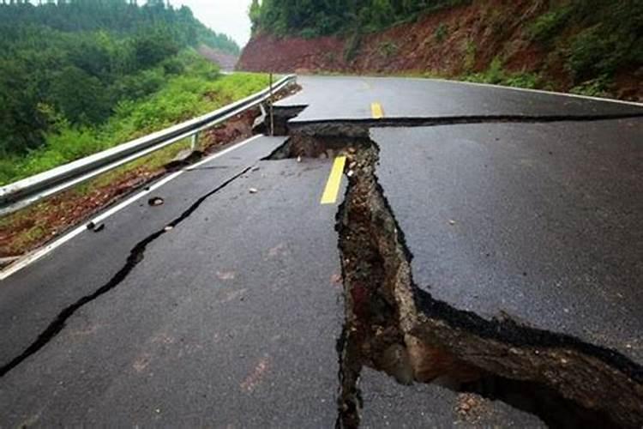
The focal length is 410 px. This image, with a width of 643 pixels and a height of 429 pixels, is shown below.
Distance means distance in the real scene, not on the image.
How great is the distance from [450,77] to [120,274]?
1478cm

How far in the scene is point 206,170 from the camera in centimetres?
543

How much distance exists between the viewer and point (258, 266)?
2.86m

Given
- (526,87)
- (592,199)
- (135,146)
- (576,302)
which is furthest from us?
(526,87)

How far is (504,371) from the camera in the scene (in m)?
1.81

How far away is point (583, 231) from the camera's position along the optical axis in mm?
2656

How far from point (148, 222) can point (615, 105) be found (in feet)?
22.3

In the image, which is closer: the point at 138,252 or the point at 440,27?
the point at 138,252

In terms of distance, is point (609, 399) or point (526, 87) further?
point (526, 87)

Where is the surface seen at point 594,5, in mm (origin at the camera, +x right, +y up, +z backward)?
(6514, 4980, -9695)

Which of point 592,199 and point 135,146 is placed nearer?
point 592,199

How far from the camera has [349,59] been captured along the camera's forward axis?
2792cm

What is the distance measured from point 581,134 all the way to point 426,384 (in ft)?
13.9

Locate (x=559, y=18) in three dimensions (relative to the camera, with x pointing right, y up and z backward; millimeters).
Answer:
(6179, 5088, -10555)

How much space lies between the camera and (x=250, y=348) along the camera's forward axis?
209 cm

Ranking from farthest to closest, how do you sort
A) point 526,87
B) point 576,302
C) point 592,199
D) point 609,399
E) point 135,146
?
point 526,87 > point 135,146 > point 592,199 > point 576,302 > point 609,399

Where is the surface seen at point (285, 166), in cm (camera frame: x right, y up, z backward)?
(-47, 62, -519)

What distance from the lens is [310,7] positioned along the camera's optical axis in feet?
104

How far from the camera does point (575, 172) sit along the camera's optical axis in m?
3.64

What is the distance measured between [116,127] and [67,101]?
20.1 metres

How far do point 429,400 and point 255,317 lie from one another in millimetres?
1038

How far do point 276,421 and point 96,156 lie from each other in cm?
378

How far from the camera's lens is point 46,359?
7.22ft
